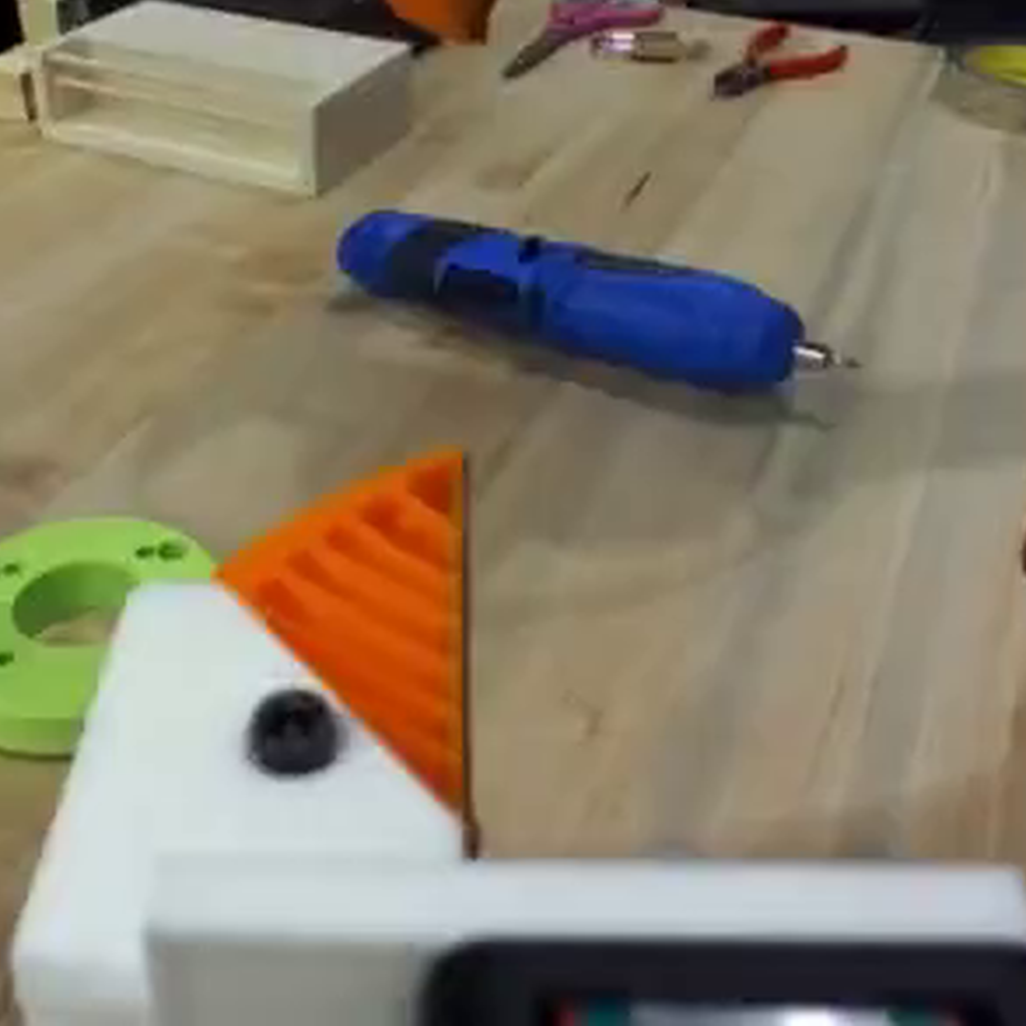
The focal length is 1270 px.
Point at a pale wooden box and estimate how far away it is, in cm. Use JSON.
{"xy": [246, 99], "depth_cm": 68.6}
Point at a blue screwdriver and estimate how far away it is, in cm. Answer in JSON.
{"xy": [660, 320], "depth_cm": 50.9}
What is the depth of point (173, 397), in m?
0.514
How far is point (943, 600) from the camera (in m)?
0.424
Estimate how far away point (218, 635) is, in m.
0.146
